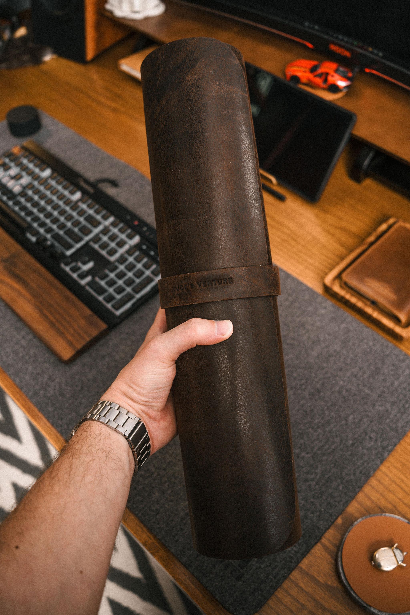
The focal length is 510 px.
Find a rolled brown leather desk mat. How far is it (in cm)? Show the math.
Position in the image: (204, 245)
Edge pixels: (189, 42), (248, 558)
Size in pixels = sqrt((248 - 189)^2 + (558 - 42)^2) = 519 px
True size ≈ 39.3 cm
Depth = focal length * true size / size in pixels = 510 * 39.3 / 519 = 38.6 cm
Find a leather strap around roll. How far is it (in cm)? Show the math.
Position in the image: (219, 286)
Edge pixels: (159, 292), (278, 278)
Size in pixels = sqrt((278 - 159)^2 + (292 - 278)^2) = 120 px
True size ≈ 8.9 cm
Depth = focal length * true size / size in pixels = 510 * 8.9 / 120 = 37.8 cm
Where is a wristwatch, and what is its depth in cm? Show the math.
Position in the image: (122, 427)
Edge pixels: (93, 406), (150, 451)
Size in pixels = sqrt((150 - 93)^2 + (451 - 406)^2) = 73 px
True size ≈ 6.5 cm
Depth = focal length * true size / size in pixels = 510 * 6.5 / 73 = 45.4 cm
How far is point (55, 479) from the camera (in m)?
0.41
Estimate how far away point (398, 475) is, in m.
0.50
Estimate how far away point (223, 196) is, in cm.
37.9
